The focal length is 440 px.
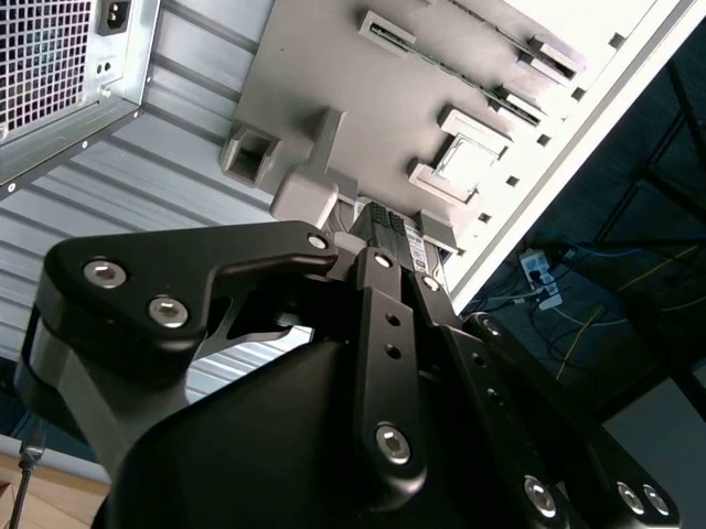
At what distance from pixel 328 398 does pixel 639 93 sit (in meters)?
0.36

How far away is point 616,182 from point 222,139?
1165 millimetres

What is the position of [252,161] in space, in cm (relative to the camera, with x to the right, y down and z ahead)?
(-7.8, -7.9, 34.1)

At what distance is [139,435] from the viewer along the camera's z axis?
0.06 m

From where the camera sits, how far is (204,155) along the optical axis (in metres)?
0.37

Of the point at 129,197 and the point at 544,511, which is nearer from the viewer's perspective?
the point at 544,511

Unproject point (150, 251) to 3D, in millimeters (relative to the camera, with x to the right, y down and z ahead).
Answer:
(-37, -2, 81)

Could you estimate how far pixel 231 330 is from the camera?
0.10 metres

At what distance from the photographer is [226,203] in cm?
38.9

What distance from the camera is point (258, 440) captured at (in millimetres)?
63

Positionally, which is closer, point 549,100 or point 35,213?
point 549,100

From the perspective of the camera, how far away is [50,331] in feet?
0.23

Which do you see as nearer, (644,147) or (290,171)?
(290,171)

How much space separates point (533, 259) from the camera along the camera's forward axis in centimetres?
131.6

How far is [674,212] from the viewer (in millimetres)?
1210

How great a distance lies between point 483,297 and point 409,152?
3.839 feet

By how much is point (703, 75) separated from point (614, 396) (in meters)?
1.16

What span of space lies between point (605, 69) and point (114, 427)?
372mm

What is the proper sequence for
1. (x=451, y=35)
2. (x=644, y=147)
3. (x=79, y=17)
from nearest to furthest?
(x=79, y=17)
(x=451, y=35)
(x=644, y=147)

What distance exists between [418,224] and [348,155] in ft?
0.27

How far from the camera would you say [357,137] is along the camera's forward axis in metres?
0.34

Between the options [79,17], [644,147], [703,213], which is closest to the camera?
[79,17]

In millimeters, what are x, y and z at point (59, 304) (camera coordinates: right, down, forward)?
(-45, 7, 67)
